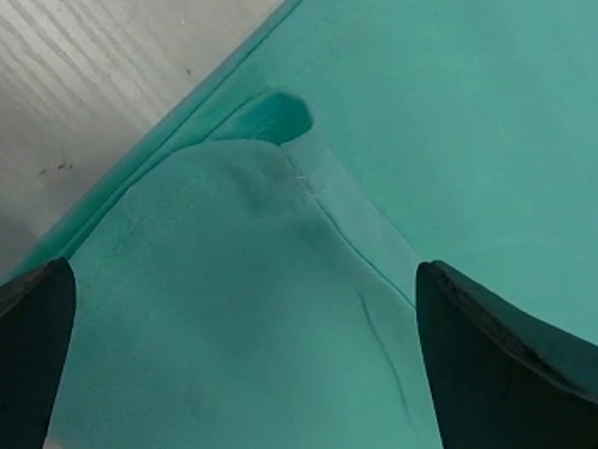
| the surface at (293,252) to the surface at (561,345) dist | 11.2 centimeters |
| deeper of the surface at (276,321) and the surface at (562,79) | the surface at (562,79) |
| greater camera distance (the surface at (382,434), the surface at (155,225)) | the surface at (382,434) |
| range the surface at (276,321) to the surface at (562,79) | 13.1 centimeters |
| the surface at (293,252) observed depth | 20.1 centimeters |
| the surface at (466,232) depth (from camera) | 23.1 centimeters |
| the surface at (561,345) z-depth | 9.6 centimeters |
